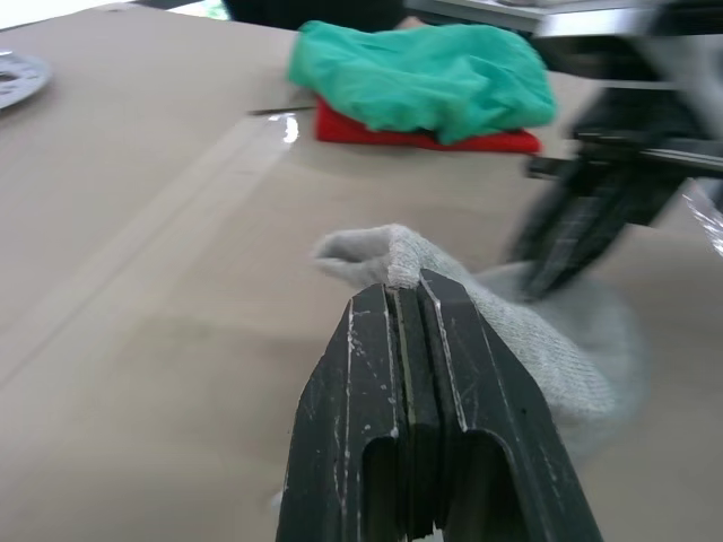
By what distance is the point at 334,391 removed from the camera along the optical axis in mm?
62

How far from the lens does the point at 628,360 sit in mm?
200

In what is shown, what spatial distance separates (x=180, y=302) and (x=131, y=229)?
81 millimetres

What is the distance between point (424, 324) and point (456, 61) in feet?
1.31

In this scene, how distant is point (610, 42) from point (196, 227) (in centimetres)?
24.3

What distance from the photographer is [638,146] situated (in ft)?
0.64

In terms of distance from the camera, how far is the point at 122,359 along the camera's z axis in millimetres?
203

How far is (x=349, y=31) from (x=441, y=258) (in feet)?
1.34

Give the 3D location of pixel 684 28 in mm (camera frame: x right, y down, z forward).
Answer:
(123, -92, 170)

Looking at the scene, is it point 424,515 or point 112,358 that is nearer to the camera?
point 424,515

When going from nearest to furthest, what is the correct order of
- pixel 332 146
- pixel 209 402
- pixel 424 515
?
pixel 424 515 → pixel 209 402 → pixel 332 146

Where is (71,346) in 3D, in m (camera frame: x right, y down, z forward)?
(-0.138, 0.037, 0.208)

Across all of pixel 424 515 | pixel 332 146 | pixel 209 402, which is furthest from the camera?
pixel 332 146

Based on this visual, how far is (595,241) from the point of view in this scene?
21.3 centimetres

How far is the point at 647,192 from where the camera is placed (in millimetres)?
205

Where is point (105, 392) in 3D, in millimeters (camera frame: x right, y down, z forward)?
(-111, 53, 190)

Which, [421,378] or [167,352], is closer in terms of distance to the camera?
[421,378]

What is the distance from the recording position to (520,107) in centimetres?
38.7

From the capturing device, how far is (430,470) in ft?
0.20

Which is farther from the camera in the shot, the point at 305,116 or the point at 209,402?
the point at 305,116

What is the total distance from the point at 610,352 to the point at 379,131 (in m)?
0.26

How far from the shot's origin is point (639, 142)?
0.637ft
